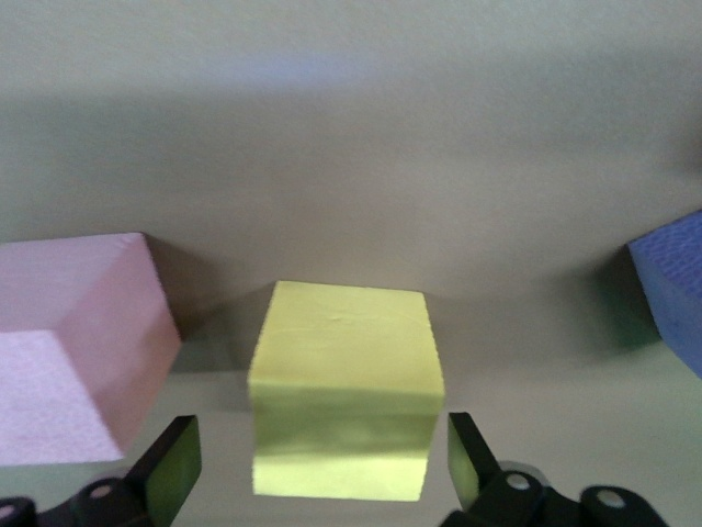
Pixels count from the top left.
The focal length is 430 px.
Q: To pass between the purple cube at (675, 286) and the pink block at (77, 340) without going around either, which side of the purple cube at (675, 286) should the fingers skim past, left or right?
A: right
B: left
A: B
Q: If the camera image were mistakenly flipped horizontally, would the pink block at (77, 340) appear to the right or left of the gripper?
A: left
B: right
A: B
Q: If you packed items into a bag while scanning the picture left to right, would the purple cube at (675, 286) go in after the yellow block at (342, 379)?
A: yes
B: no
A: A
